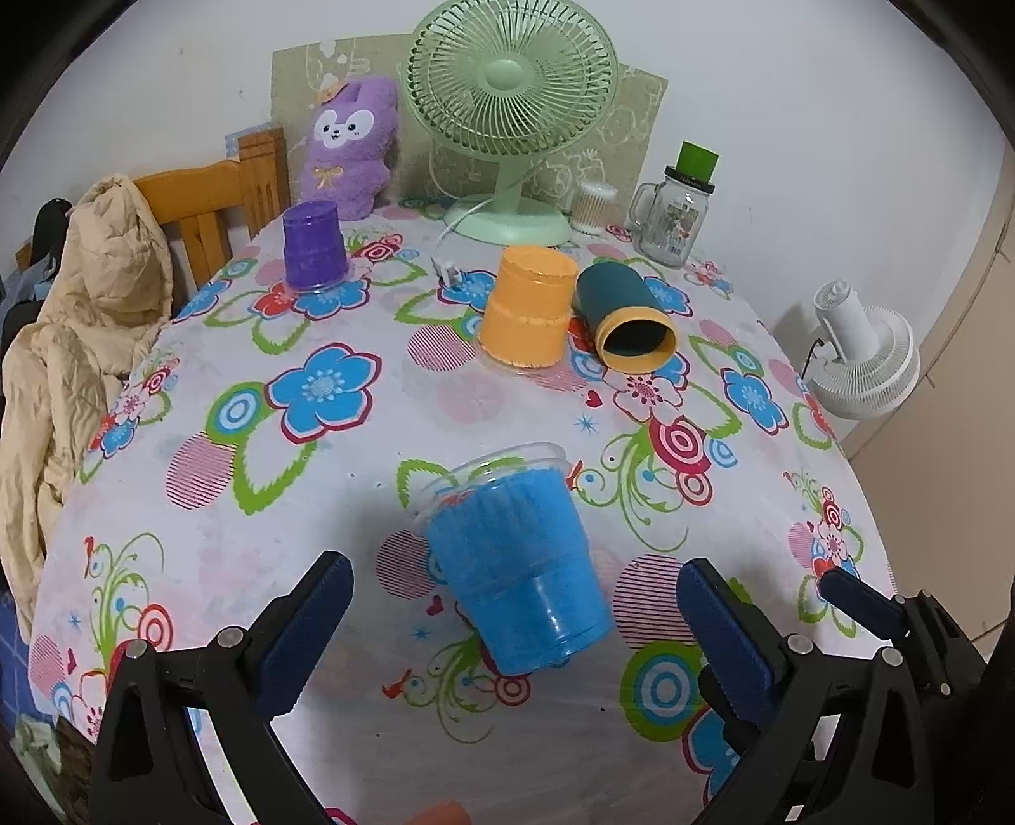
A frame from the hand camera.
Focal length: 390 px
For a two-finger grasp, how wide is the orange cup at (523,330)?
5.9 cm

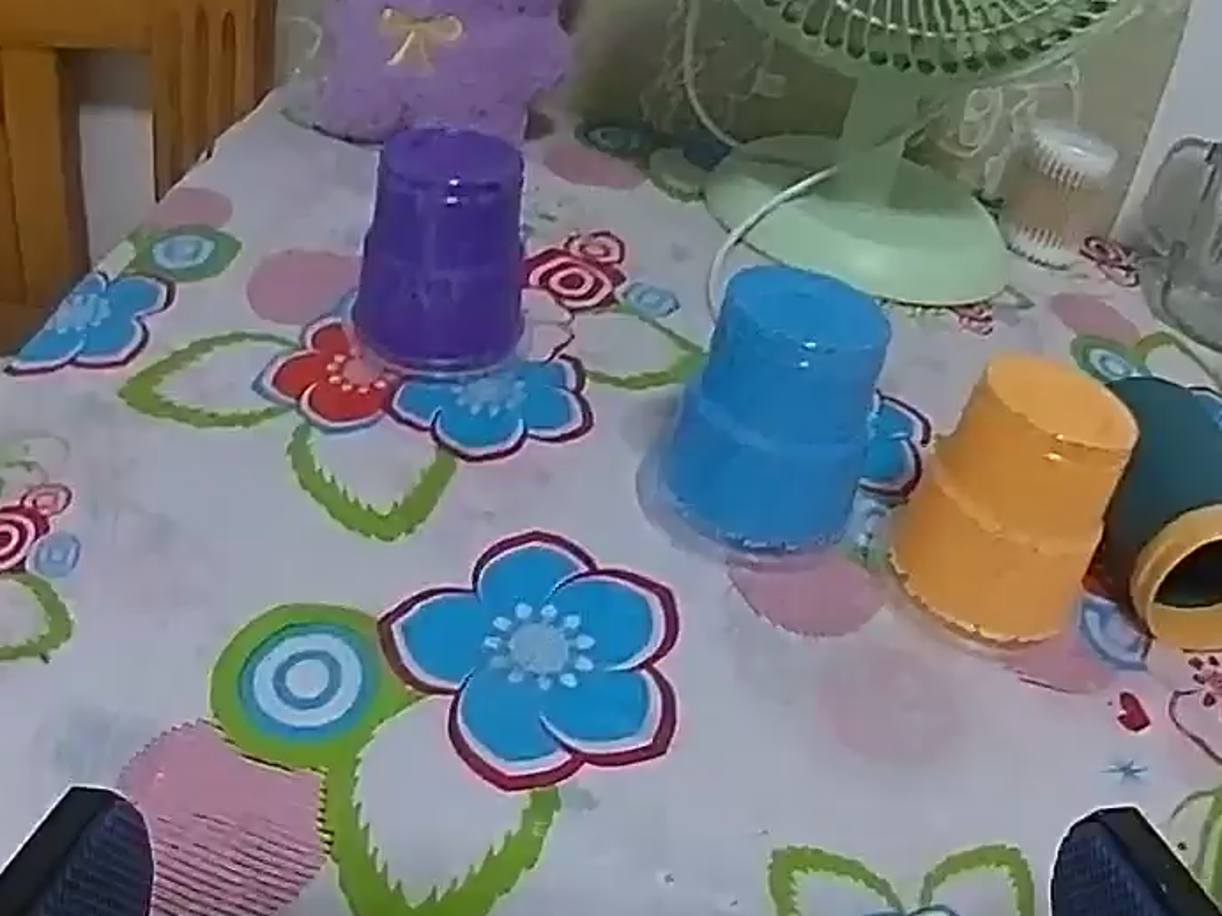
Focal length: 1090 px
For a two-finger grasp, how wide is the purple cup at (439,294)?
5.8 cm

